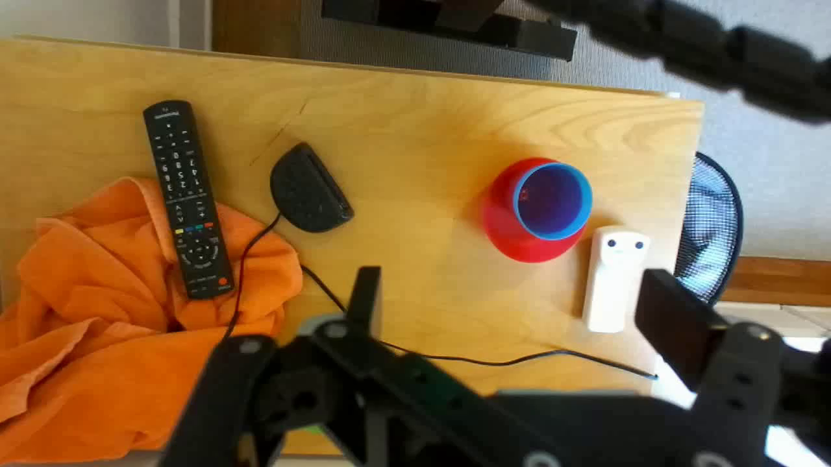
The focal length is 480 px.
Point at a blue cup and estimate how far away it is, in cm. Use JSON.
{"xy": [553, 200], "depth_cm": 51.8}
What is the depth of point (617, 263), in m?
0.557
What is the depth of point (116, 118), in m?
0.525
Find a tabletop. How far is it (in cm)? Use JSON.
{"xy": [416, 215], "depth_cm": 56.8}
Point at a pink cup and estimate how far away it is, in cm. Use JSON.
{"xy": [508, 227], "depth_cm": 51.0}
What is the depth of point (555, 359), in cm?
62.0
